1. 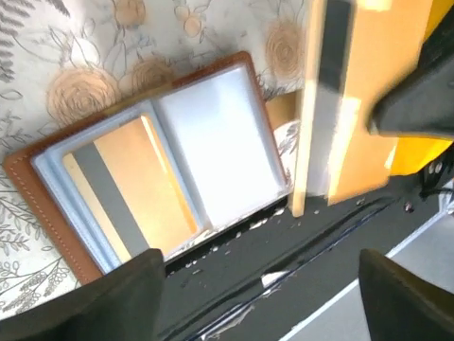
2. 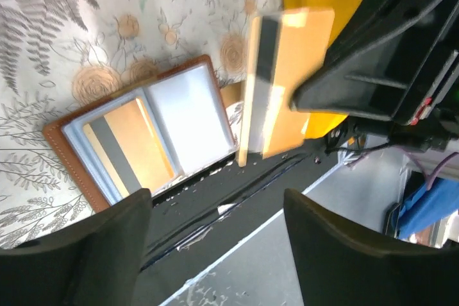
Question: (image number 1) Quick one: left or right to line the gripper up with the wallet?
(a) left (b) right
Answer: a

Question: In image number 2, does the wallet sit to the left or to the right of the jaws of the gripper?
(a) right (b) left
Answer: b

